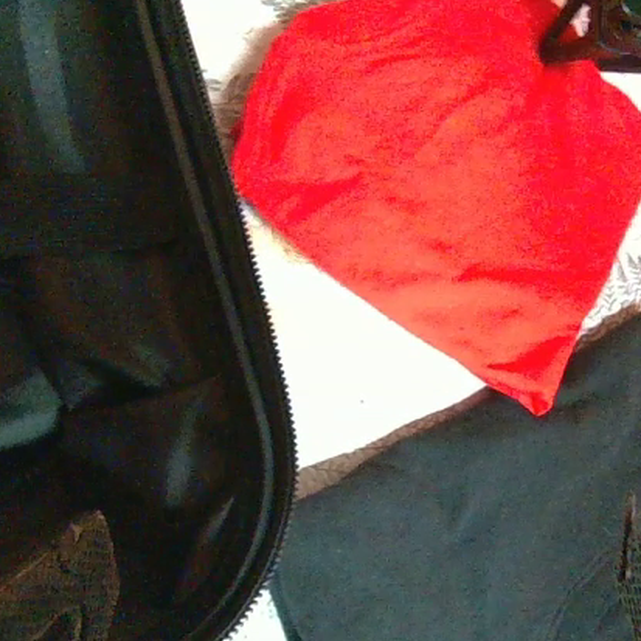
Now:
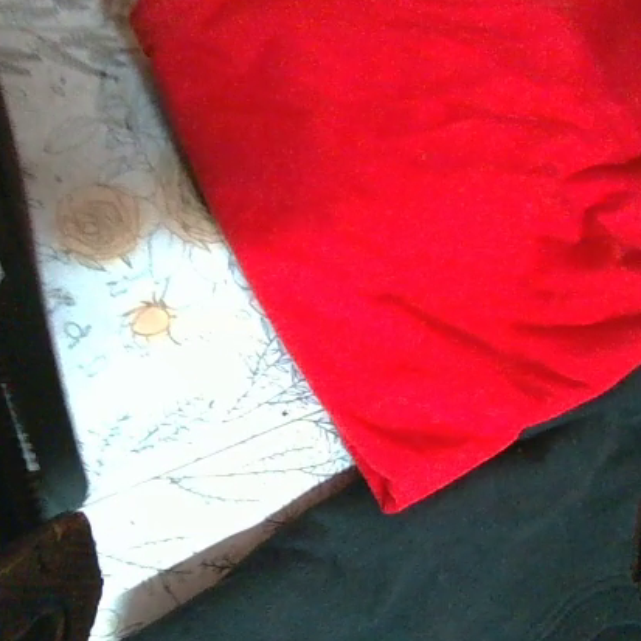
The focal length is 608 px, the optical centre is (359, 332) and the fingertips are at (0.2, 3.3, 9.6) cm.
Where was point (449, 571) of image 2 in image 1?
[509, 506]
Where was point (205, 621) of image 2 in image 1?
[329, 513]
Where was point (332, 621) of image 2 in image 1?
[422, 526]
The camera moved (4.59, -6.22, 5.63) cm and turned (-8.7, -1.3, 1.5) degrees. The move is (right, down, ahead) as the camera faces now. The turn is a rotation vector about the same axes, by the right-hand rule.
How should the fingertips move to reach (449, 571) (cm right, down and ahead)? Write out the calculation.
Same point in image 1: (509, 506)
Lens distortion: small
Without the rotation = (509, 506) rotated by (8.7, 1.3, -1.5) degrees = (522, 406)
Parallax in y = 406 − 571 = -165 px
Pixels from centre = 406 − 332 = 74 px
Depth = (focal length × move down − pixels from centre × move ahead) ÷ parallax = (608 × (-6.22) − 74 × 5.63) ÷ (-165) = (-3781.76 − 416.62) ÷ (-165) = -4198.38 ÷ (-165) = 25.4 cm
Right of the camera = (x − centre x) × depth ÷ focal length = (449 − 359) × 25.4 ÷ 608 = 3.8 cm
Down from the camera = (y − centre y) × depth ÷ focal length = (571 − 332) × 25.4 ÷ 608 = 10.0 cm
Offset = (right, down, depth) − fingertips = (3.8, 10.0, 25.4) − (0.2, 3.3, 9.6) = (3.6, 6.7, 15.8) cm
If I closed now, would that point be between the fingertips? no
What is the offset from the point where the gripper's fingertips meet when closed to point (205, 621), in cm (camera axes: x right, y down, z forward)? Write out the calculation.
Same point in image 1: (329, 513)
Lens distortion: small
Without the rotation = (329, 513) rotated by (8.7, 1.3, -1.5) degrees = (347, 417)
Parallax in y = 417 − 621 = -204 px
Pixels from centre = 417 − 332 = 85 px
Depth = (focal length × move down − pixels from centre × move ahead) ÷ parallax = (608 × (-6.22) − 85 × 5.63) ÷ (-204) = (-3781.76 − 478.55) ÷ (-204) = -4260.31 ÷ (-204) = 20.9 cm
Right of the camera = (x − centre x) × depth ÷ focal length = (205 − 359) × 20.9 ÷ 608 = -5.3 cm
Down from the camera = (y − centre y) × depth ÷ focal length = (621 − 332) × 20.9 ÷ 608 = 9.9 cm
Offset = (right, down, depth) − fingertips = (-5.3, 9.9, 20.9) − (0.2, 3.3, 9.6) = (-5.5, 6.6, 11.3) cm
If I closed now, would that point be between the fingertips? no
